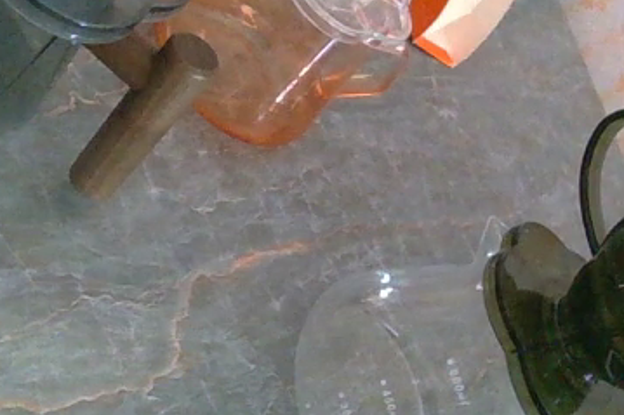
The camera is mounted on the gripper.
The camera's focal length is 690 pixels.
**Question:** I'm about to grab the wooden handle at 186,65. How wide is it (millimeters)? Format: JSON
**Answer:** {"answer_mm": 18}

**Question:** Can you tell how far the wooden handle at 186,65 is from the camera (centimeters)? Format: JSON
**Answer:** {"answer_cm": 21.8}

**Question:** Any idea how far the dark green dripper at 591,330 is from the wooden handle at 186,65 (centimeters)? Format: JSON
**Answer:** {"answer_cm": 16.1}

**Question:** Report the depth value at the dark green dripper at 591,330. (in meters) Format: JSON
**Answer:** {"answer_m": 0.229}

